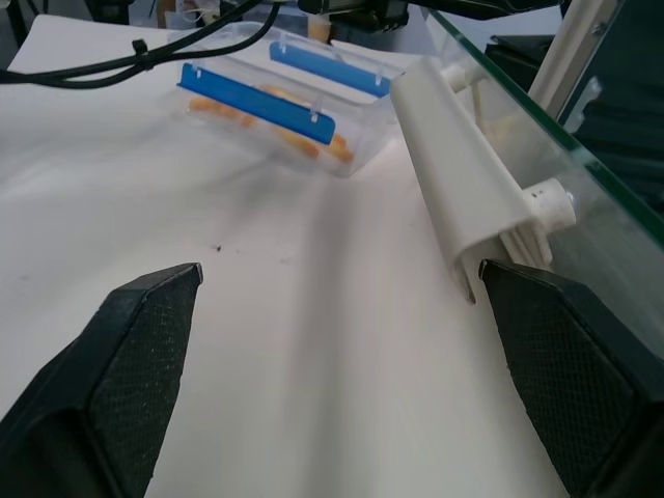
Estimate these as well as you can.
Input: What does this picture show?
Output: A close view from a robot gripper shows its two dark fingers over a white table, with a glass panel with a white handle on the right and clear plastic containers with blue clasps at the back.
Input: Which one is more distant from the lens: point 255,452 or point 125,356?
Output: Point 255,452
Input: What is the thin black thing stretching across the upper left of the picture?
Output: A black cable
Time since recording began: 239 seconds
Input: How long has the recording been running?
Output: The recording has been running for 239 seconds.
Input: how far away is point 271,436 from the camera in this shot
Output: 6.6 in
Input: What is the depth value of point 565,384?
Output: 2.7 in
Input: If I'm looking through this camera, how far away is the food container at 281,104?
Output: 12.2 in
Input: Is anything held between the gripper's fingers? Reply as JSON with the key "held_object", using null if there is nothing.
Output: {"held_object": null}
